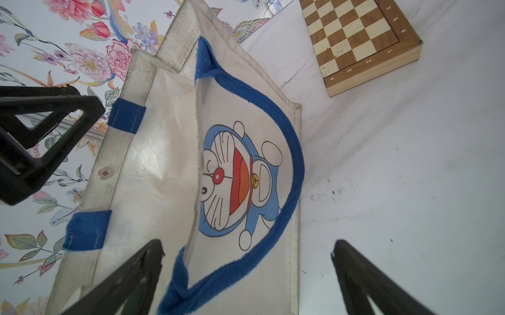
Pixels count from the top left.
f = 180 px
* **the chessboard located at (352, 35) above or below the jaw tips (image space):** above
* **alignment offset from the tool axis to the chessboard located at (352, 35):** 17.0 cm right; 11.7 cm up
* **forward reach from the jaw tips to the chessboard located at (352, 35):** 27.5 cm
